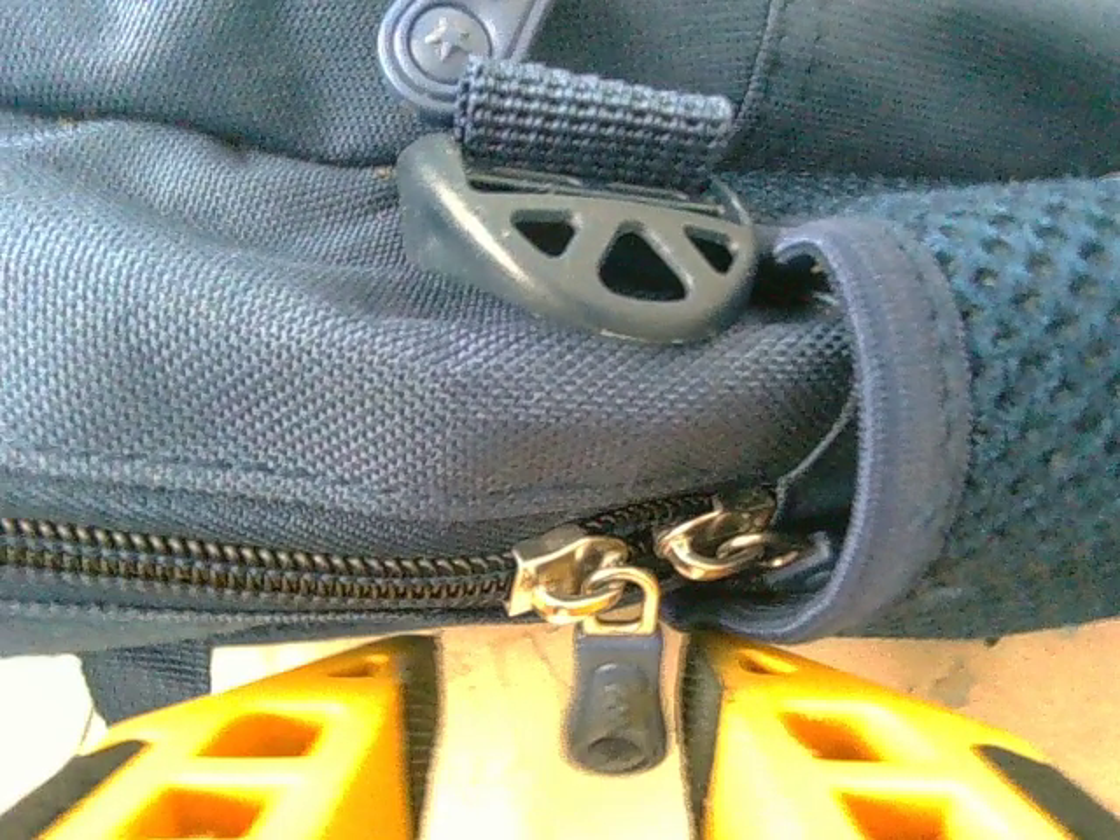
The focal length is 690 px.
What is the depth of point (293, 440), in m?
0.067
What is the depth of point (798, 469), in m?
0.078
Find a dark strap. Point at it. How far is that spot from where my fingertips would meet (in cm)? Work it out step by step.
Where the fingertips would meet: pixel (560, 664), depth: about 9.4 cm
Dark strap: pixel (562, 139), depth: about 7.9 cm
Forward = object depth - fingertip depth = 7.9 - 9.4 = -1.5 cm
Right of the fingertips: about 0.0 cm
Down from the fingertips: about -6.6 cm
Distance = sqrt(forward^2 + right^2 + down^2) = sqrt((-1.5)^2 + 0.0^2 + (-6.6)^2) = 6.8 cm
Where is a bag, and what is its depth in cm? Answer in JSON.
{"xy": [312, 375], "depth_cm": 6.6}
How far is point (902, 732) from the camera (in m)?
0.066
